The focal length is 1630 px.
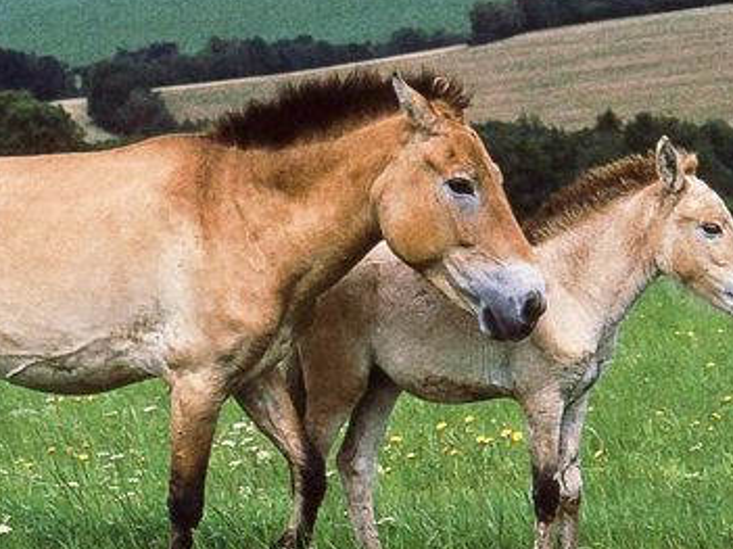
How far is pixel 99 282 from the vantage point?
7129mm

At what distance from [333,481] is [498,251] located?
11.3ft

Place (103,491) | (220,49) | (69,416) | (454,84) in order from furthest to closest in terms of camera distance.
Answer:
(220,49) → (69,416) → (103,491) → (454,84)

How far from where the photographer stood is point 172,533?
22.7ft

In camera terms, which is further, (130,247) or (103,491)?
(103,491)

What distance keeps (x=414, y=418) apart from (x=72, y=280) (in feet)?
18.4

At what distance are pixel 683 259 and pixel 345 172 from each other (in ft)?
5.90

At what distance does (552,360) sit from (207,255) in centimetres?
160

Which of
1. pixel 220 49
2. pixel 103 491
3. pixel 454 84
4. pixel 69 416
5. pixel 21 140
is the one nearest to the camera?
pixel 454 84

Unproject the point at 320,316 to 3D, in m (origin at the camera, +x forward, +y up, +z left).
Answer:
(7.76, -0.20, 0.22)

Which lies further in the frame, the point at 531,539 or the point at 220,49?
the point at 220,49

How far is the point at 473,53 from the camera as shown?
64.5m

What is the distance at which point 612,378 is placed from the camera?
536 inches

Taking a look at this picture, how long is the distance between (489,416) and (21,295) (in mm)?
5759

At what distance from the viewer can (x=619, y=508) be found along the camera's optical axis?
27.5 ft

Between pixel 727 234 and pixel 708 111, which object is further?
pixel 708 111

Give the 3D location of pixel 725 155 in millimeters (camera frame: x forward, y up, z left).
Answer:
(46523, 3325, -10036)

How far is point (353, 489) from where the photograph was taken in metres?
7.76

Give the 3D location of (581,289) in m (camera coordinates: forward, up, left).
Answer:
(7.61, -0.07, -0.99)

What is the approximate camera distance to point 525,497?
871 centimetres

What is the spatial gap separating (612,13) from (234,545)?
64.9 meters

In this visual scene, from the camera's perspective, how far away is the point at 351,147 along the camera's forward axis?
6.96 metres

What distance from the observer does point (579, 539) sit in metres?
7.80
